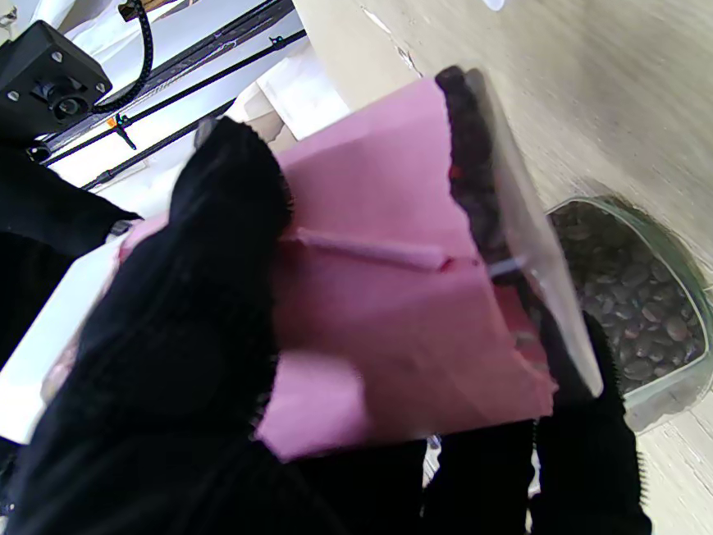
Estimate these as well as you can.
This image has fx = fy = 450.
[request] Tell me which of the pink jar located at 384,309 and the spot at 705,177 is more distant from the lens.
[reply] Farther: the spot at 705,177
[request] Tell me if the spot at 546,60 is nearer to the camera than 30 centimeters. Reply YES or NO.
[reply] YES
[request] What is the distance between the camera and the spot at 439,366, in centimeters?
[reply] Depth: 8.4 centimeters.
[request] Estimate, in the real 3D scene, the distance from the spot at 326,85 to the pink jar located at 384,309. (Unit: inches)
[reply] I'd say 42.5 inches.
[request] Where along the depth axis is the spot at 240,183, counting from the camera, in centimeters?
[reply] 7.7 centimeters, roughly.
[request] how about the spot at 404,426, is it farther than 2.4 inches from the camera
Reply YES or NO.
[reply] YES
